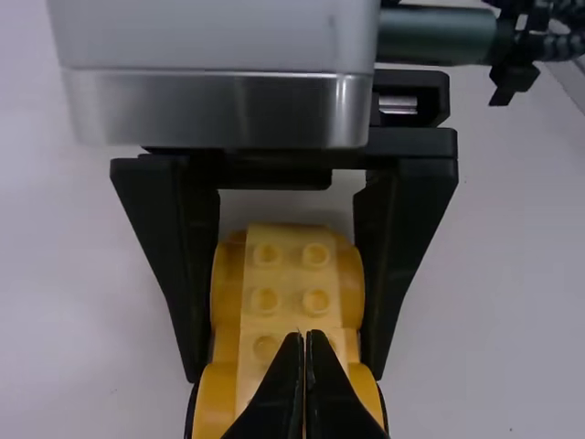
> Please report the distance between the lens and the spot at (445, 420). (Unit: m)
About 0.134 metres
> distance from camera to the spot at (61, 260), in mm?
About 155 millimetres
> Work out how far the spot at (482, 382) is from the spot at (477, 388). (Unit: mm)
About 3 millimetres
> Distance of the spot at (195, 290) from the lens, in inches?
About 4.5 inches
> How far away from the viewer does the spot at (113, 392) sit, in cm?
About 12.8 centimetres
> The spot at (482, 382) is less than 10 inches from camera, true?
Yes
